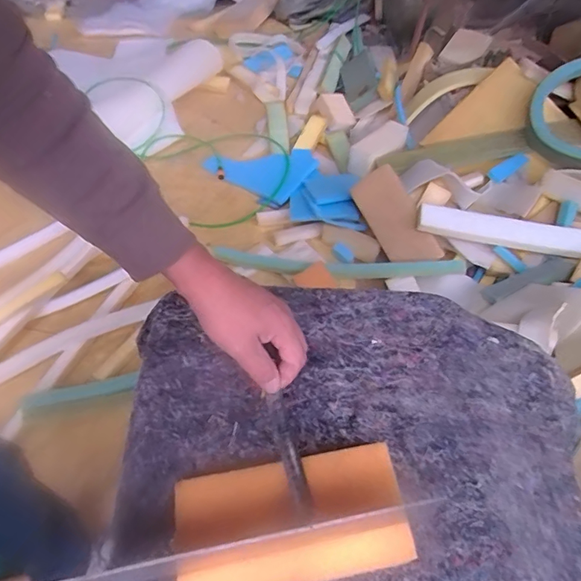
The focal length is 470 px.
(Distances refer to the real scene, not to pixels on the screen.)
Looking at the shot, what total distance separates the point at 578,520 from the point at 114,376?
1.10 m

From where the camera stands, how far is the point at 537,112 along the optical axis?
4.654 ft

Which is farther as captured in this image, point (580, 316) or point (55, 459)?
point (55, 459)

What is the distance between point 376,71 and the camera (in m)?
2.10

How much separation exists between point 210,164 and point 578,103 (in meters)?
1.26

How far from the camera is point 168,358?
562mm

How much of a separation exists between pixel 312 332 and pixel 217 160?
1.44 metres

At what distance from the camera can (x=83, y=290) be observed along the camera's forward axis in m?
1.47

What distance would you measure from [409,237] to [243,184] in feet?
2.25

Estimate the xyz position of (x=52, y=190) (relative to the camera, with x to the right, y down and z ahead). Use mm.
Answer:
(-202, -85, 413)

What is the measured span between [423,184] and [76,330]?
1098mm

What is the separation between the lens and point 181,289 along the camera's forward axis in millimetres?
450

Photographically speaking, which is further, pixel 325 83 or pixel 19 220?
pixel 325 83

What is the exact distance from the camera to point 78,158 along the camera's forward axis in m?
0.40

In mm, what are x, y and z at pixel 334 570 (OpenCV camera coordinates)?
(37, 234, 394)

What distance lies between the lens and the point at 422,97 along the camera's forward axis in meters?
1.86

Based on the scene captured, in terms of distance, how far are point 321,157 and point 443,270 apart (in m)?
0.79

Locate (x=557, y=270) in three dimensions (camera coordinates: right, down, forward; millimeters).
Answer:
(701, -52, 1217)

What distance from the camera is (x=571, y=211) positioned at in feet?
4.14

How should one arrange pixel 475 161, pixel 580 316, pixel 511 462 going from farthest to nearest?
1. pixel 475 161
2. pixel 580 316
3. pixel 511 462

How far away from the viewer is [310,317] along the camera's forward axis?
1.957ft

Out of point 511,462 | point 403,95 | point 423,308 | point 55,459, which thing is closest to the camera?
point 511,462

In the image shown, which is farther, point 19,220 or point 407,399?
point 19,220
